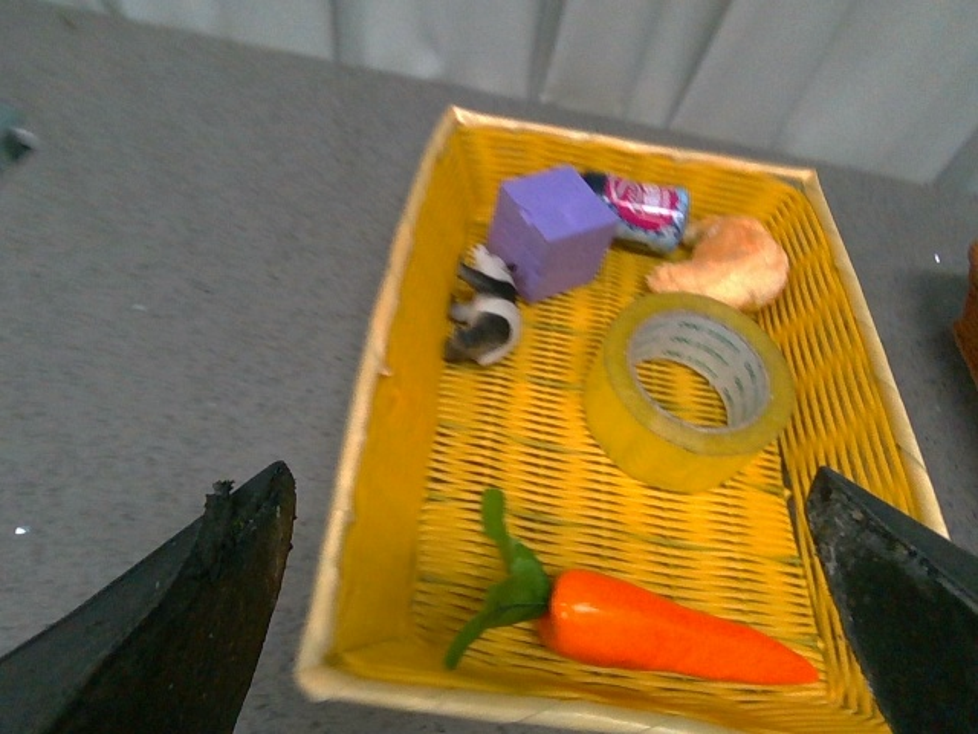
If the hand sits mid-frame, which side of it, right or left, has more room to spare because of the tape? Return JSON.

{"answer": "left"}

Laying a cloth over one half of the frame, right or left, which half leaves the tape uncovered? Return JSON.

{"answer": "left"}

